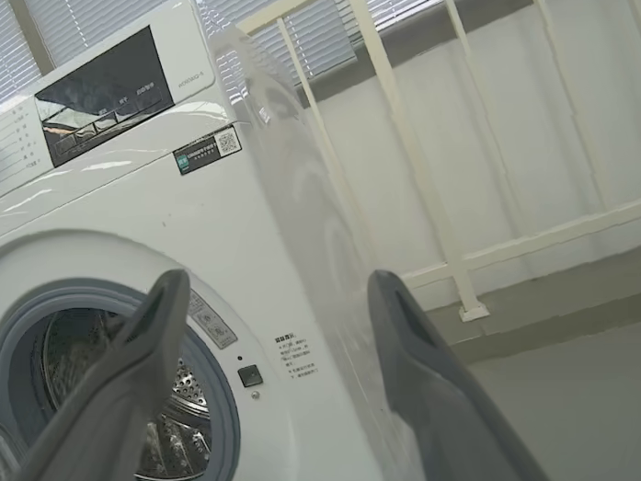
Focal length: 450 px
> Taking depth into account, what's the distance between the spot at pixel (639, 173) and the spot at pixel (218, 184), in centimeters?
About 111.7cm.
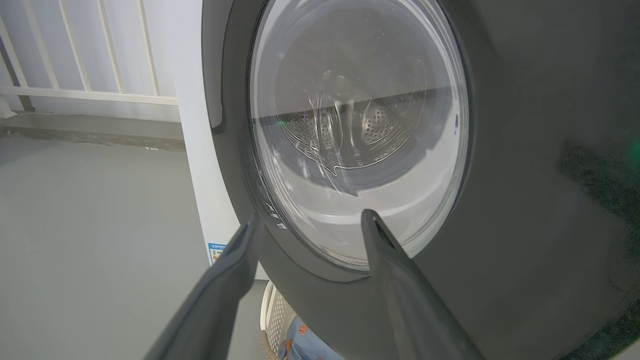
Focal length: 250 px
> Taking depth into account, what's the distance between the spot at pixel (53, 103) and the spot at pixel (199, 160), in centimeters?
About 152.7cm.
